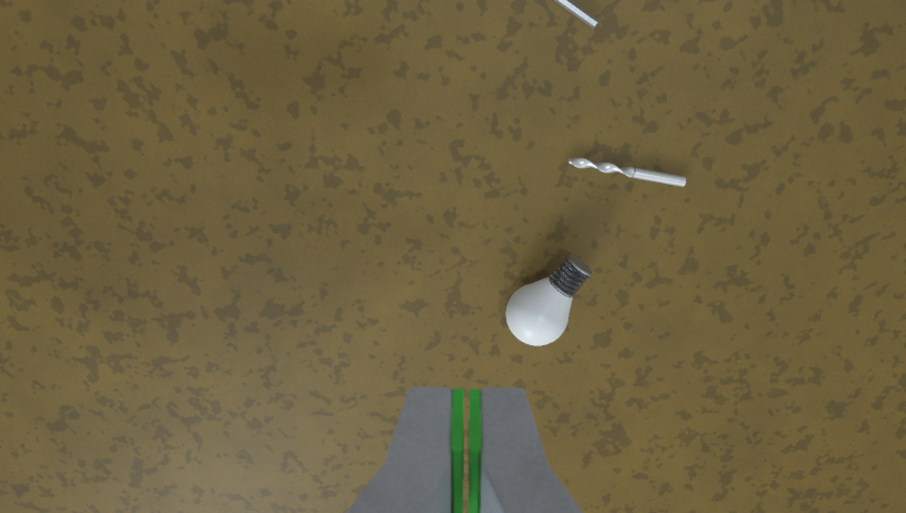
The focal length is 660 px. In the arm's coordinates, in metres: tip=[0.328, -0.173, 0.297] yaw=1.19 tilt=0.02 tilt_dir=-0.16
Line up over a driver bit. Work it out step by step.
Driver bit: at (578, 12)
Where the gripper would land: (465, 111)
Offset right in the image ~ 0.053 m
Offset up in the image ~ 0.047 m
Image right, in the arm's axes = (cos(yaw), sin(yaw)) = (cos(1.19), sin(1.19)) = (0.372, 0.928)
Image up, in the arm's axes = (-sin(yaw), cos(yaw)) = (-0.928, 0.372)
Move = offset right * image right + offset up * image up = 0.053 * (0.372, 0.928) + 0.047 * (-0.928, 0.372) = (-0.024, 0.067) m
New position = tip + move = (0.328, -0.173) + (-0.024, 0.067) = (0.304, -0.106) m
Distance to move = sqrt((-0.024)**2 + 0.067**2) = 0.071 m
Already lined up (within 0.02 m)? 0.071 >= 0.02, so no
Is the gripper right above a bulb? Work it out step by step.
Bulb: at (546, 304)
Where the gripper would land: (465, 111)
Offset right in the image ~ 0.044 m
Offset up in the image ~ -0.096 m
Image right, in the arm's axes = (cos(yaw), sin(yaw)) = (cos(1.19), sin(1.19)) = (0.372, 0.928)
Image up, in the arm's axes = (-sin(yaw), cos(yaw)) = (-0.928, 0.372)
Move = offset right * image right + offset up * image up = 0.044 * (0.372, 0.928) + (-0.096) * (-0.928, 0.372) = (0.105, 0.005) m
New position = tip + move = (0.328, -0.173) + (0.105, 0.005) = (0.433, -0.168) m
Distance to move = sqrt(0.105**2 + 0.005**2) = 0.105 m
Lined up (within 0.02 m)? 0.105 >= 0.02, so no
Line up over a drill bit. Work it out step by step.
Drill bit: at (630, 171)
Where the gripper would land: (465, 111)
Offset right in the image ~ 0.087 m
Offset up in the image ~ -0.031 m
Image right, in the arm's axes = (cos(yaw), sin(yaw)) = (cos(1.19), sin(1.19)) = (0.372, 0.928)
Image up, in the arm's axes = (-sin(yaw), cos(yaw)) = (-0.928, 0.372)
Move = offset right * image right + offset up * image up = 0.087 * (0.372, 0.928) + (-0.031) * (-0.928, 0.372) = (0.061, 0.069) m
New position = tip + move = (0.328, -0.173) + (0.061, 0.069) = (0.389, -0.104) m
Distance to move = sqrt(0.061**2 + 0.069**2) = 0.092 m
Already lined up (within 0.02 m)? 0.092 >= 0.02, so no
